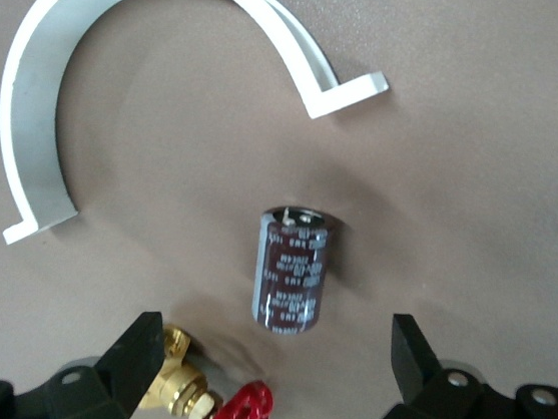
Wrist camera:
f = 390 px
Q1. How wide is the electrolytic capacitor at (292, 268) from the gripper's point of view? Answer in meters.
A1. About 0.028 meters across.

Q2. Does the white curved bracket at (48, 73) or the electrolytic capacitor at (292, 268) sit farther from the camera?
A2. The white curved bracket is the more distant one.

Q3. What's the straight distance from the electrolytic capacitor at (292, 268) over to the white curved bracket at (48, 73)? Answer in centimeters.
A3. I get 14.8 centimeters.

